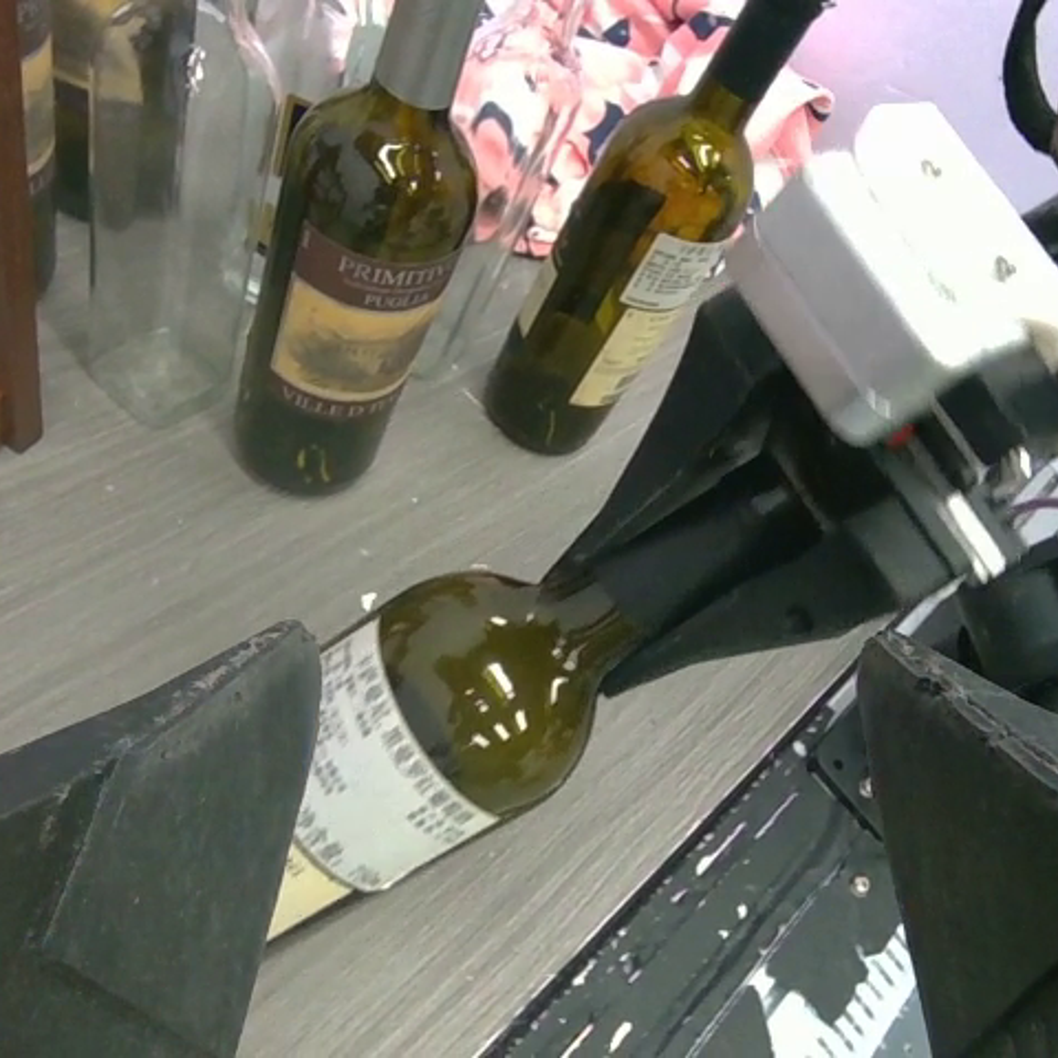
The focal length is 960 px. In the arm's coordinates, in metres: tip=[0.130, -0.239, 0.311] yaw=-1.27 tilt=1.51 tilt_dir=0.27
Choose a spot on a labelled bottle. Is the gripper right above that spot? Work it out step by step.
Labelled bottle: pixel (461, 677)
Spot straight below the gripper: (366, 896)
Error right in the image ≈ 0.008 m
Error up in the image ≈ 0.045 m
Image right, in the arm's axes = (cos(yaw), sin(yaw)) = (cos(-1.27), sin(-1.27)) = (0.296, -0.955)
Image up, in the arm's axes = (-sin(yaw), cos(yaw)) = (0.955, 0.296)
Move = error right × image right + error up × image up = 0.008 × (0.296, -0.955) + 0.045 × (0.955, 0.296) = (0.045, 0.006) m
New position = tip + move = (0.130, -0.239) + (0.045, 0.006) = (0.175, -0.233) m
Length of the move = √(0.045² + 0.006²) = 0.045 m
Lined up (within 0.02 m)? 0.045 ≥ 0.02, so no
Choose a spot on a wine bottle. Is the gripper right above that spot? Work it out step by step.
Wine bottle: pixel (378, 197)
Spot straight below the gripper: (366, 896)
Error right in the image ≈ -0.041 m
Error up in the image ≈ 0.225 m
Image right, in the arm's axes = (cos(yaw), sin(yaw)) = (cos(-1.27), sin(-1.27)) = (0.296, -0.955)
Image up, in the arm's axes = (-sin(yaw), cos(yaw)) = (0.955, 0.296)
Move = error right × image right + error up × image up = -0.041 × (0.296, -0.955) + 0.225 × (0.955, 0.296) = (0.203, 0.106) m
New position = tip + move = (0.130, -0.239) + (0.203, 0.106) = (0.333, -0.133) m
Length of the move = √(0.203² + 0.106²) = 0.229 m
Lined up (within 0.02 m)? 0.229 ≥ 0.02, so no
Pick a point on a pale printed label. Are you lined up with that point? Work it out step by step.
Pale printed label: pixel (675, 265)
Spot straight below the gripper: (366, 896)
Error right in the image ≈ 0.098 m
Error up in the image ≈ 0.293 m
Image right, in the arm's axes = (cos(yaw), sin(yaw)) = (cos(-1.27), sin(-1.27)) = (0.296, -0.955)
Image up, in the arm's axes = (-sin(yaw), cos(yaw)) = (0.955, 0.296)
Move = error right × image right + error up × image up = 0.098 × (0.296, -0.955) + 0.293 × (0.955, 0.296) = (0.309, -0.007) m
New position = tip + move = (0.130, -0.239) + (0.309, -0.007) = (0.439, -0.246) m
Length of the move = √(0.309² + (-0.007)²) = 0.309 m
Lined up (within 0.02 m)? 0.309 ≥ 0.02, so no
